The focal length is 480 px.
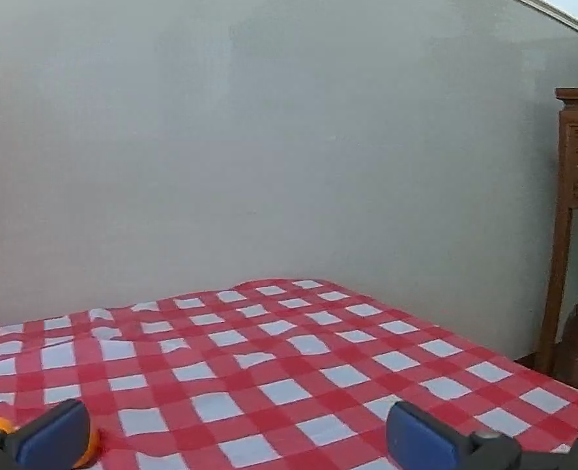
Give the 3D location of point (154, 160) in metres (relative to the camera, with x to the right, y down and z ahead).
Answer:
(-0.165, -0.095, 0.585)

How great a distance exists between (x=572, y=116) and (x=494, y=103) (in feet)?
0.517

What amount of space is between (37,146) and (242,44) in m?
0.296

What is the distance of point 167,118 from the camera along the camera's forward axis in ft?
1.923

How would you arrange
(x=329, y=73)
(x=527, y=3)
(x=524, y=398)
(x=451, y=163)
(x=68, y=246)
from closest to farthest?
(x=524, y=398)
(x=68, y=246)
(x=329, y=73)
(x=451, y=163)
(x=527, y=3)

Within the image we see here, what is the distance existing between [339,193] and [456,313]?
0.357 m

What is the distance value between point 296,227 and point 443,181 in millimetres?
301

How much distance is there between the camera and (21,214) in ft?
1.685

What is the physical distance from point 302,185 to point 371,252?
164mm

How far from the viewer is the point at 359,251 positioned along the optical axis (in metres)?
0.749

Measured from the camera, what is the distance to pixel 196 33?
58.8cm

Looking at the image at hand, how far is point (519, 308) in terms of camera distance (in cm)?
98.3

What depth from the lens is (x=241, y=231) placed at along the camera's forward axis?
2.138 ft

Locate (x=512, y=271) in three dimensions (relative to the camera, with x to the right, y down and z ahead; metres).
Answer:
(0.474, 0.066, 0.950)

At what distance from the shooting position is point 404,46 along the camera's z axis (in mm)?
746

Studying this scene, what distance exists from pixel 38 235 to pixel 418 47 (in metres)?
0.649

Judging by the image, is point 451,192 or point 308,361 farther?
point 451,192

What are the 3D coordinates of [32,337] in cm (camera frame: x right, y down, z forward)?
(-27.1, 10.5, 45.5)

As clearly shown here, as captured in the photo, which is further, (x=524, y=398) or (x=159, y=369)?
(x=159, y=369)

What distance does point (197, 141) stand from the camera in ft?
1.994

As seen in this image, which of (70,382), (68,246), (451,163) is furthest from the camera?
(451,163)

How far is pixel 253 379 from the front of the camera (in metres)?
0.384
